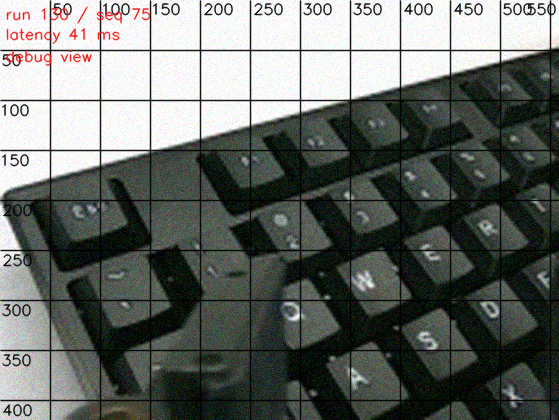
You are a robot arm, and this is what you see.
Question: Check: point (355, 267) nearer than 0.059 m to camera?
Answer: no

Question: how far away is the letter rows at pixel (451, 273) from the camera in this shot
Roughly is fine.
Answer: ~0.15 m

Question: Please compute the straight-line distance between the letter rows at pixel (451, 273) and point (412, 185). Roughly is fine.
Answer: ~0.03 m

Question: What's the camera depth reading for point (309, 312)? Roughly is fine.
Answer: ~0.14 m

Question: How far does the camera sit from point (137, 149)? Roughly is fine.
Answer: ~0.19 m

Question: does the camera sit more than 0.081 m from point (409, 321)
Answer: yes

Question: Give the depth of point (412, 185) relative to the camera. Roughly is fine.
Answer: ~0.16 m

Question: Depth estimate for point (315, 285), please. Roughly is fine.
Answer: ~0.15 m

